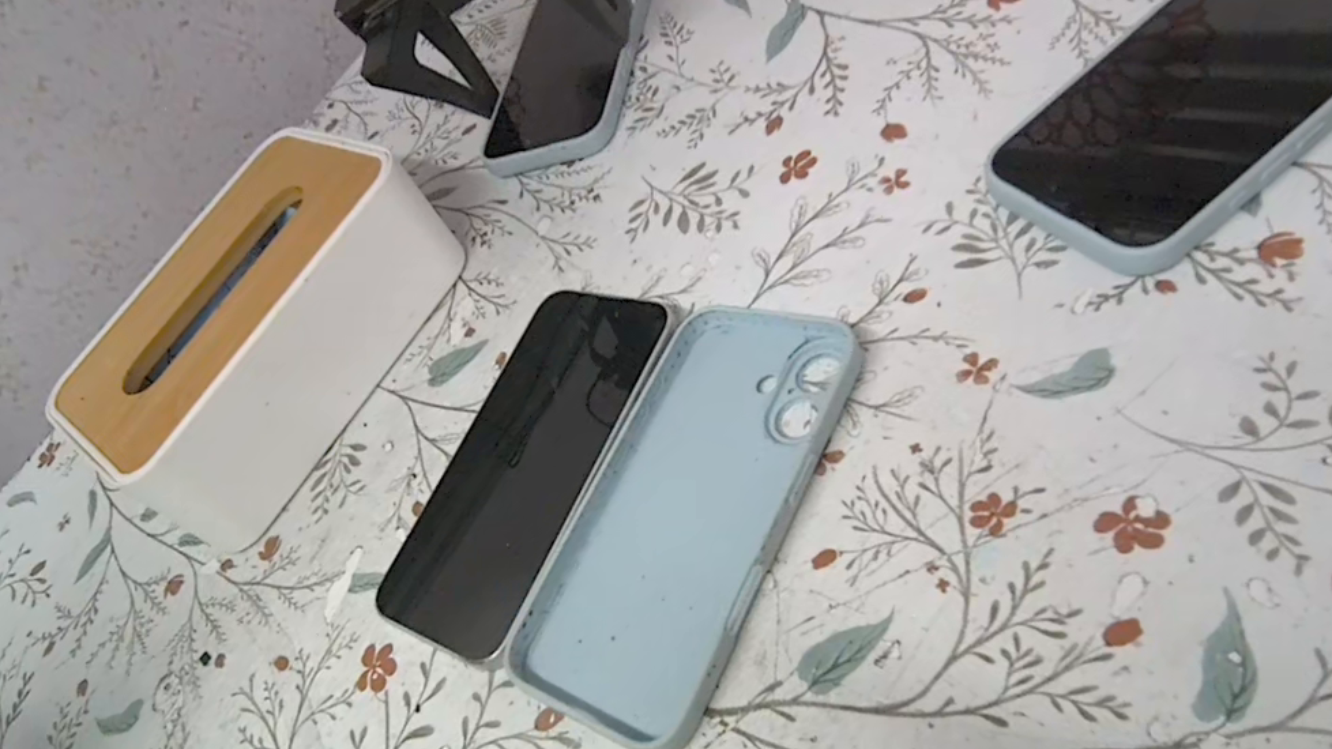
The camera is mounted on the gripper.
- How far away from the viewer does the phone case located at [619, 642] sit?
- Approx. 30.1 cm.
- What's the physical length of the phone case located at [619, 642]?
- Approx. 15.4 cm.
